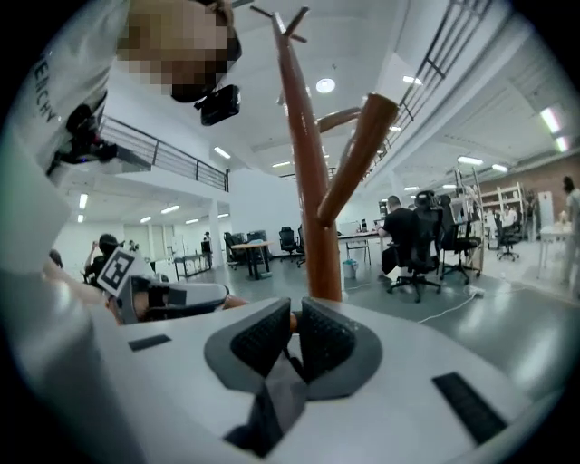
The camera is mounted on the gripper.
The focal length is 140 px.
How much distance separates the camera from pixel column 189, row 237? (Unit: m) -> 6.668 m
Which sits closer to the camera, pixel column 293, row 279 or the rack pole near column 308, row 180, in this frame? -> The rack pole near column 308, row 180
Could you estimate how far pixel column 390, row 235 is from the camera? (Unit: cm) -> 156.5 cm
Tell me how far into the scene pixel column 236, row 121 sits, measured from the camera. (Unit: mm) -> 4512 mm
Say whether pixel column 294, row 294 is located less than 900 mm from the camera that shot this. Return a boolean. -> False
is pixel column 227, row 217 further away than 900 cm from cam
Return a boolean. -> False
